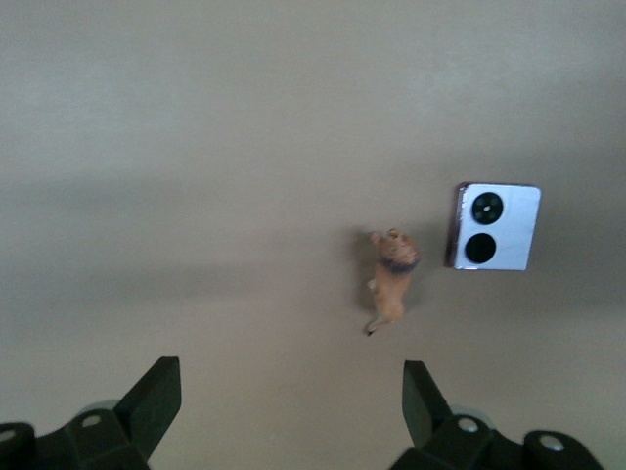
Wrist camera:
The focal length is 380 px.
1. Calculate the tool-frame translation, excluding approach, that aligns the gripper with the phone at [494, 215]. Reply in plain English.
The sideways and vertical offset from the gripper's axis to the phone at [494, 215] is 7 in to the right and 3 in up.
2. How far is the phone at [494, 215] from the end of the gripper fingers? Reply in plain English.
The phone at [494, 215] is located 11 in from the end effector's fingertips.
